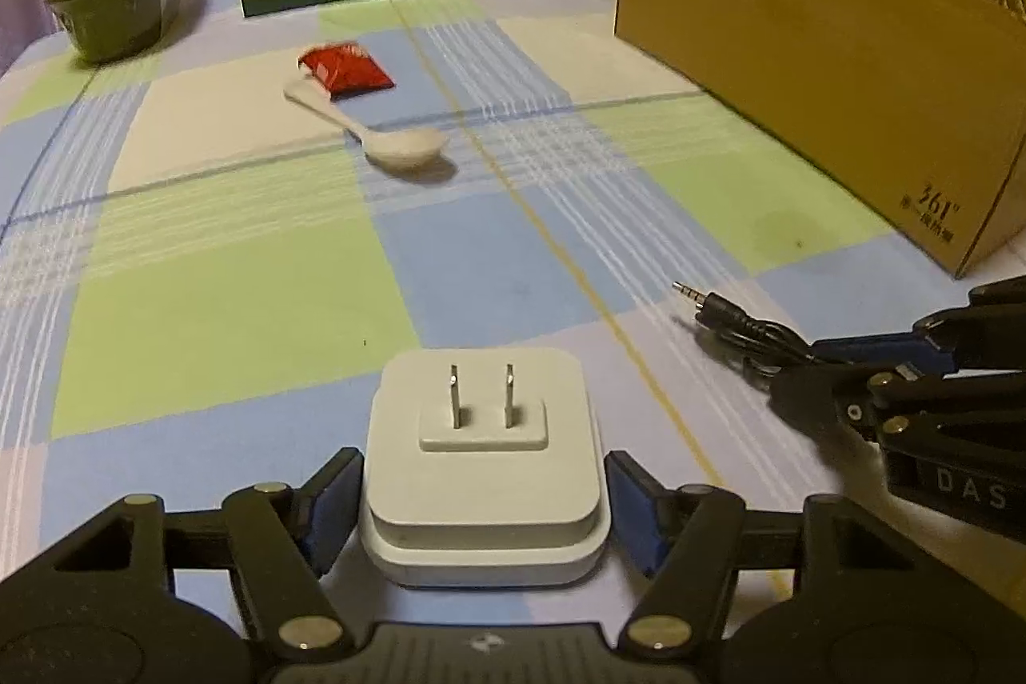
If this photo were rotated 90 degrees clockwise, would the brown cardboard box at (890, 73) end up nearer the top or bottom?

bottom

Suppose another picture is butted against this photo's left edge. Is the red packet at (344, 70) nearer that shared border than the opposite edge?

yes

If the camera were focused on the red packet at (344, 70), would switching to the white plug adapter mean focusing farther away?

no

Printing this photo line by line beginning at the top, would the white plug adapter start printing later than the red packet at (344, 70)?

yes

